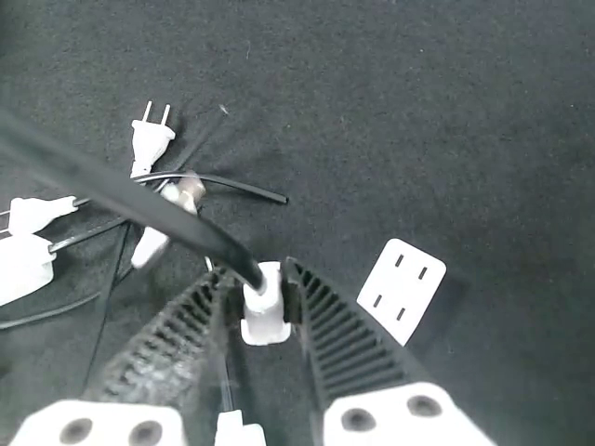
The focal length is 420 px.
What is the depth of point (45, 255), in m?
0.233
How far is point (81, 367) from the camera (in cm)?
22.7
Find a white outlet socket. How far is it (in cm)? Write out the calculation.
Pixel: (403, 281)
Edge pixels: (370, 275), (427, 306)
Apparent size = sqrt((427 - 370)^2 + (306 - 275)^2) = 65 px
Actual size: about 2.8 cm
Depth = focal length * actual size / apparent size = 420 * 2.8 / 65 = 18.1 cm
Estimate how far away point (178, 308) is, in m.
0.105
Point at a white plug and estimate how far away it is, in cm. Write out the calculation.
Pixel: (30, 214)
Edge pixels: (40, 200), (41, 229)
Apparent size = sqrt((41 - 40)^2 + (229 - 200)^2) = 29 px
Actual size: about 1.8 cm
Depth = focal length * actual size / apparent size = 420 * 1.8 / 29 = 26.1 cm
